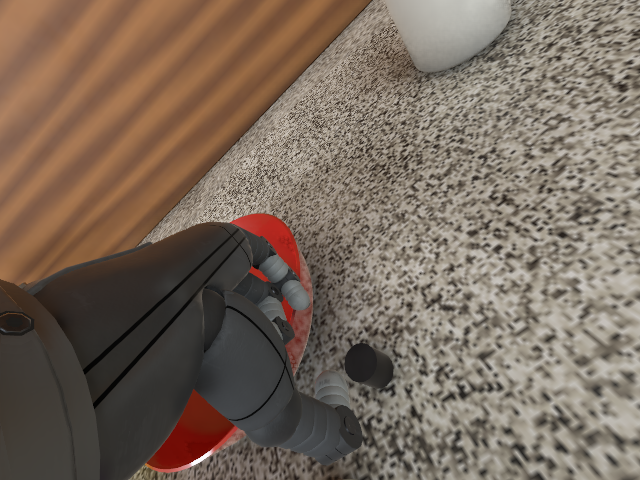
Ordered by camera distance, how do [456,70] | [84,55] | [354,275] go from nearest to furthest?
[354,275], [456,70], [84,55]

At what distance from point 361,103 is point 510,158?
0.639ft

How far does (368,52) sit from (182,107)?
30.4 centimetres

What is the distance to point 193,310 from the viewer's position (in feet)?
0.21

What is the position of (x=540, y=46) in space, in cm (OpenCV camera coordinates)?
(16.3, -14.3, 21.6)

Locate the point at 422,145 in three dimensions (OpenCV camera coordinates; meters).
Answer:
(0.084, -0.077, 0.239)

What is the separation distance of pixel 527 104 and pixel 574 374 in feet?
0.56

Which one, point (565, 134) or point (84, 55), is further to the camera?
point (84, 55)

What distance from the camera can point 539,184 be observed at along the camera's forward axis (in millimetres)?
166

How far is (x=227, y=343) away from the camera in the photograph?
7.1cm

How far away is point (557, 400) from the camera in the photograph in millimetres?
119

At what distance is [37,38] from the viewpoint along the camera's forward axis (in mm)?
380

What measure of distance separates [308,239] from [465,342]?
15.5 cm

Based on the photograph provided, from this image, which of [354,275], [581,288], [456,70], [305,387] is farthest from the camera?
[456,70]

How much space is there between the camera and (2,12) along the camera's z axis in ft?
1.17

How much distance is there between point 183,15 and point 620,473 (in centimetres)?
58.7

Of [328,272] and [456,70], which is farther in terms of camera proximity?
[456,70]

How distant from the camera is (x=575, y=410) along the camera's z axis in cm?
11.4

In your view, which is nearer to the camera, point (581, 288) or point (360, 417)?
point (581, 288)

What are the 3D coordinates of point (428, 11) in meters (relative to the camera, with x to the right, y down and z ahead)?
(0.085, -0.180, 0.230)

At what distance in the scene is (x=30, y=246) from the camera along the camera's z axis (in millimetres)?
524

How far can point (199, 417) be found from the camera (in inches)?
8.45

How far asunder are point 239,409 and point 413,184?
195 millimetres
